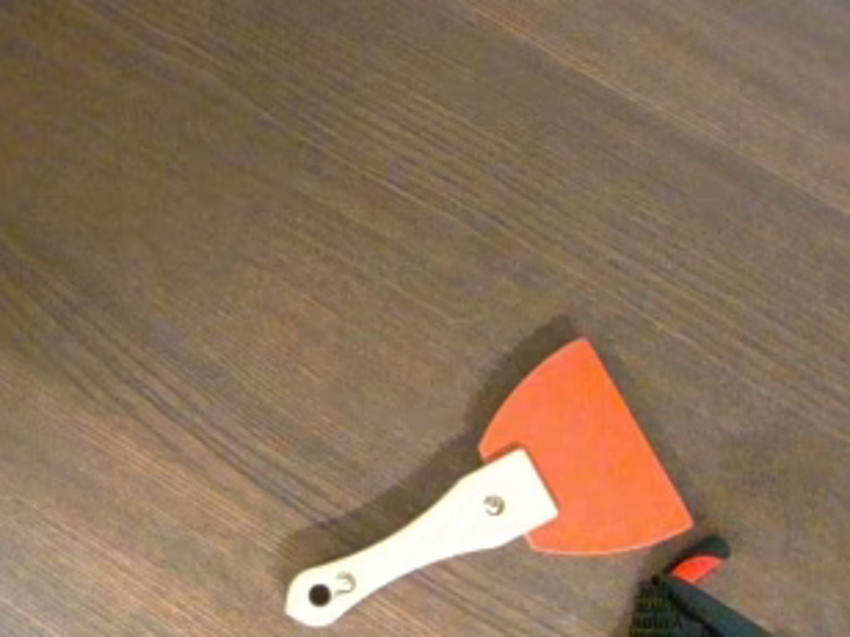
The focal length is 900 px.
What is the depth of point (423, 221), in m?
0.456
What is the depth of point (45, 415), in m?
0.440
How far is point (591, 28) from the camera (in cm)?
47.6
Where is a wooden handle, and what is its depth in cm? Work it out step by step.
Location: (498, 503)
Edge pixels: (288, 607), (542, 480)
Span in the image = √((542 - 288)² + (607 - 480)²) = 284 px
Physical span ≈ 12.9 cm
Depth = focal length · physical span / span in the image = 900 · 12.9 / 284 = 40.9 cm
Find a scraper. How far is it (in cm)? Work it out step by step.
Location: (569, 489)
Edge pixels: (306, 623), (638, 430)
Span in the image = √((638 - 306)² + (623 - 430)²) = 384 px
Physical span ≈ 17.7 cm
Depth = focal length · physical span / span in the image = 900 · 17.7 / 384 = 41.5 cm
